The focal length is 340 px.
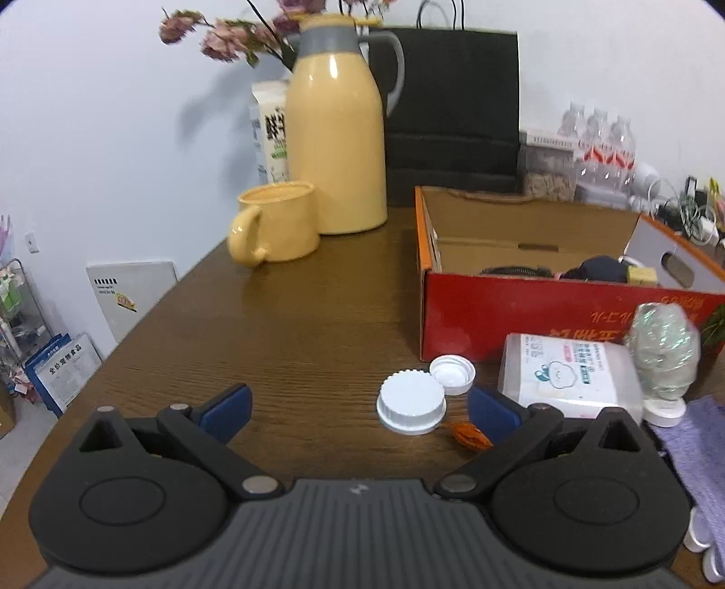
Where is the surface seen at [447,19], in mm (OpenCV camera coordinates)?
(167, -545, 465)

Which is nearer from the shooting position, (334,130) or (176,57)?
(334,130)

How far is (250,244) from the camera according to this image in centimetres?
36.4

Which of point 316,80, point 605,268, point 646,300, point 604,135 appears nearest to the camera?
point 646,300

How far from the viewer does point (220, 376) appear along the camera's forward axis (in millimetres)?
229

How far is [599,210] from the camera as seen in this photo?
0.351 metres

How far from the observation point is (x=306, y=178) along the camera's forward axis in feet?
1.371

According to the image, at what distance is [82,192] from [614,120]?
141.8 centimetres

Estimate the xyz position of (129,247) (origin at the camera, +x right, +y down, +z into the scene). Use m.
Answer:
(-0.675, -0.162, 0.816)

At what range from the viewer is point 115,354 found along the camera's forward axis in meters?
0.251

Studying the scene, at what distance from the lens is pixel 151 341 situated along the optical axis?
267 mm

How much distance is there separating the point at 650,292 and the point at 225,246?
48.4cm

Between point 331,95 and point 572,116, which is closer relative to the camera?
point 331,95

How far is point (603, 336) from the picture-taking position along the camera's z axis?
0.642 ft

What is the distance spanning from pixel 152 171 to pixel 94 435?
85.8 centimetres

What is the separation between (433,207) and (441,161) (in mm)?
189

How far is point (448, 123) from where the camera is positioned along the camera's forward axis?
0.491m

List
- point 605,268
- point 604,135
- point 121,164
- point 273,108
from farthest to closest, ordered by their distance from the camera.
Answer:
point 121,164
point 604,135
point 273,108
point 605,268

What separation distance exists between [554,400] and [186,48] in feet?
2.887

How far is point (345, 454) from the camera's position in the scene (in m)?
0.173

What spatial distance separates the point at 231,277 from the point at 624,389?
37.4cm

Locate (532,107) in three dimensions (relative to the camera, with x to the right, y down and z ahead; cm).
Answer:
(34.5, -39.4, 53.4)
